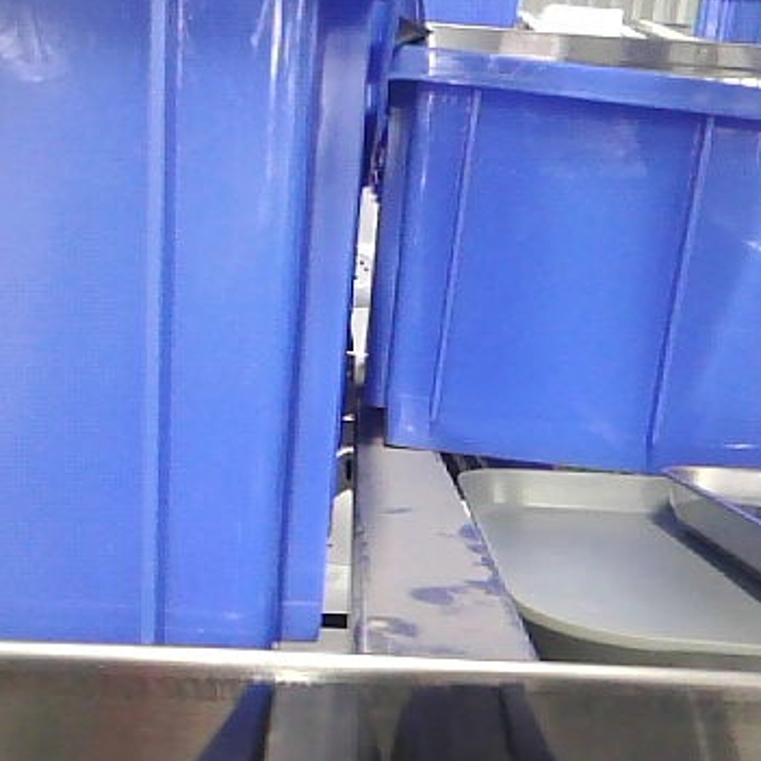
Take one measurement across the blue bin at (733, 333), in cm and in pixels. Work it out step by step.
True size ≈ 16.2 cm
Edge pixels: (719, 466), (760, 90)
Apparent size = √((760 - 719)² + (466 - 90)²) = 378 px
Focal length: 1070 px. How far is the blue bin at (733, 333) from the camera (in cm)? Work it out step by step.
Depth = focal length × true size / apparent size = 1070 × 16.2 / 378 = 45.9 cm
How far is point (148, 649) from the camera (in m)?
0.187
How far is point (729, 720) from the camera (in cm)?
22.0
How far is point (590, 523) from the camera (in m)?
0.480
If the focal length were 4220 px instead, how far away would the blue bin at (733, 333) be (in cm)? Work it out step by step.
Depth = focal length × true size / apparent size = 4220 × 16.2 / 378 = 180.9 cm
